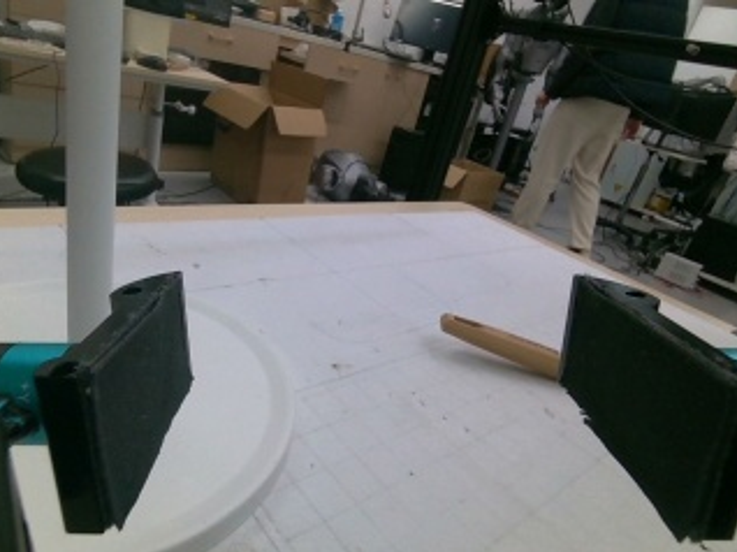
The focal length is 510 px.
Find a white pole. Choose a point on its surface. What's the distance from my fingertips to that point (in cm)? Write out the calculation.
Where the fingertips would meet: at (369, 311), depth ≈ 11.4 cm
White pole: at (86, 267), depth ≈ 21.1 cm
Ahead = object depth − fingertip depth = 21.1 − 11.4 = 9.7 cm
Right of the fingertips ≈ -11.1 cm
Down from the fingertips ≈ -1.2 cm
Total distance = √(ahead² + right² + down²) = √(9.7² + (-11.1)² + (-1.2)²) = 14.8 cm
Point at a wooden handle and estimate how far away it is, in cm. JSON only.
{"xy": [515, 349], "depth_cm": 36.2}
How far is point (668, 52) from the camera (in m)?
1.077
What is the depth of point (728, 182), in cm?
310.3
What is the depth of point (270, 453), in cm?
23.5
